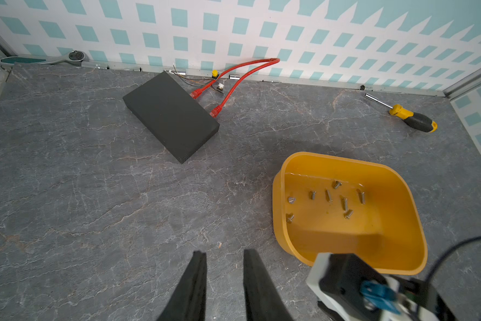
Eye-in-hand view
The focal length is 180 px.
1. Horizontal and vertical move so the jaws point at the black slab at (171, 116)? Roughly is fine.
9 cm to the left, 0 cm up
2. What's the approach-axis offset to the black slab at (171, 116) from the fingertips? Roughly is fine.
about 27 cm
